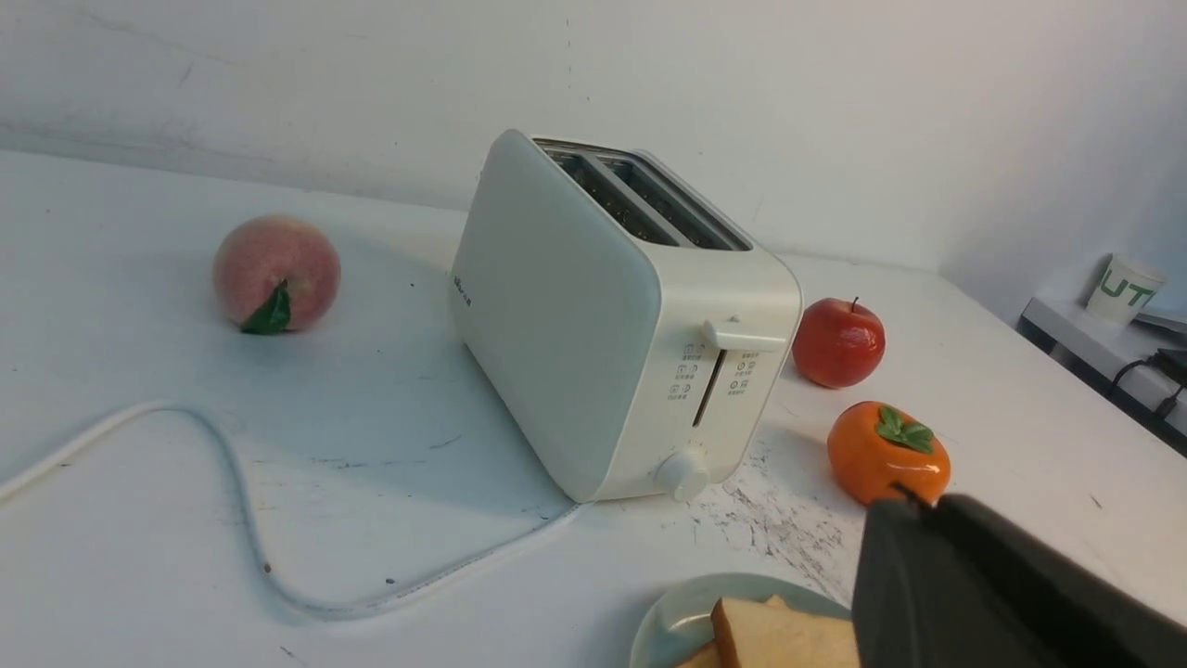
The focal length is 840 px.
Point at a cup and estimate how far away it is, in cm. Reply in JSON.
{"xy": [1124, 288], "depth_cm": 117.7}
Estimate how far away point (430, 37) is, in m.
0.739
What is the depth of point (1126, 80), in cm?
103.4
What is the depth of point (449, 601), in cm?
40.2
